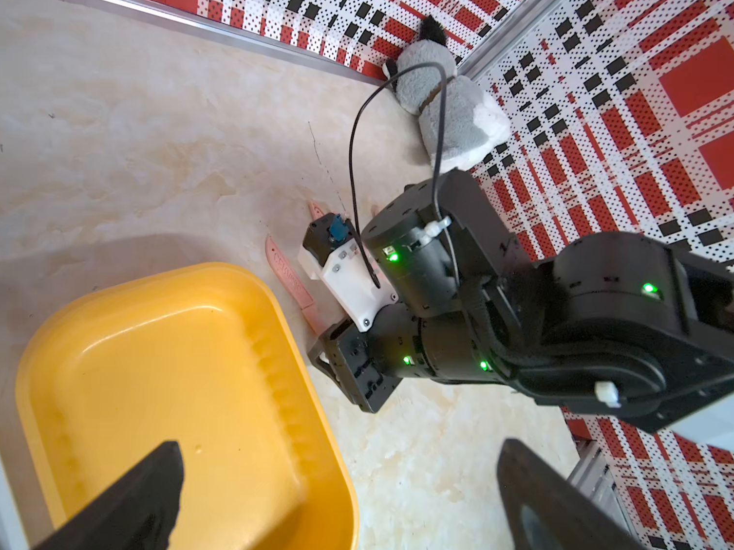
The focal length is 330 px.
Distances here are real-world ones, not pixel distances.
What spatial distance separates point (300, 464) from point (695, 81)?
2.328ft

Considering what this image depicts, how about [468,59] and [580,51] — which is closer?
[580,51]

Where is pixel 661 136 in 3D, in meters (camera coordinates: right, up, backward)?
(0.448, 0.200, -0.543)

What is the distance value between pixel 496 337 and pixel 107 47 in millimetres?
434

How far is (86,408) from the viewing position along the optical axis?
218 millimetres

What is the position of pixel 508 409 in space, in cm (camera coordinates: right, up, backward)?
(21.4, -19.3, -52.8)

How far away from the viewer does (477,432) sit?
46.6cm

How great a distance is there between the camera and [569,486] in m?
0.079

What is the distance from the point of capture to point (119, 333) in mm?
244

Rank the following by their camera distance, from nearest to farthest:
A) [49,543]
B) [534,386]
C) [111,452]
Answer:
1. [49,543]
2. [534,386]
3. [111,452]

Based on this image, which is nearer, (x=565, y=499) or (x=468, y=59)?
(x=565, y=499)

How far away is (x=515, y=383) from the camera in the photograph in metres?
0.195

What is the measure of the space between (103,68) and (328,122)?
274 mm

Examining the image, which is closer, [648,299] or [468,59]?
[648,299]

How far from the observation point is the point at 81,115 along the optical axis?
27.4cm

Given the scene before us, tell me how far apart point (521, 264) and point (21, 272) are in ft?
1.116

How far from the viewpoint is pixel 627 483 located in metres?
0.639

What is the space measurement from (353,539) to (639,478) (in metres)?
0.633

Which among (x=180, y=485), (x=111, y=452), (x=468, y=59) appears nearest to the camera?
(x=180, y=485)

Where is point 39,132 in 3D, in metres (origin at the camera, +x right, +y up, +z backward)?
(-0.275, 0.113, -0.249)

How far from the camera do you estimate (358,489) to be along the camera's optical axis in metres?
0.332

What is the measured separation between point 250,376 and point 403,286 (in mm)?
182

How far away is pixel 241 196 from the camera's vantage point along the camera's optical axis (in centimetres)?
35.2
